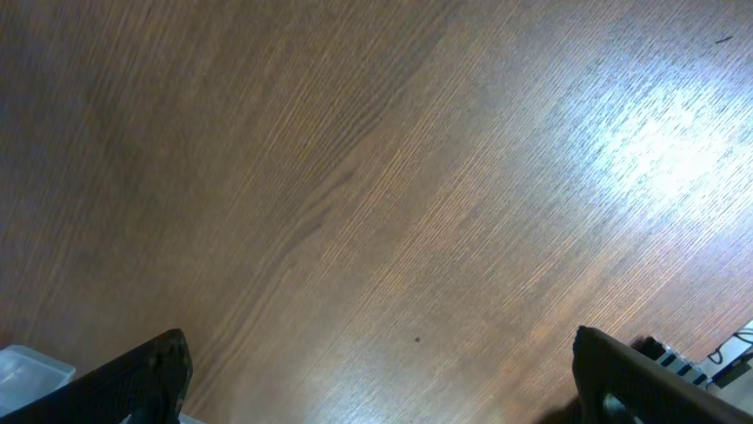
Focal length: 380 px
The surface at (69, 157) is 0.0 inches above the table.
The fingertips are 8.7 inches off the table.
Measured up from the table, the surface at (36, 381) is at 0.7 inches.
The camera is 11.7 inches above the table.
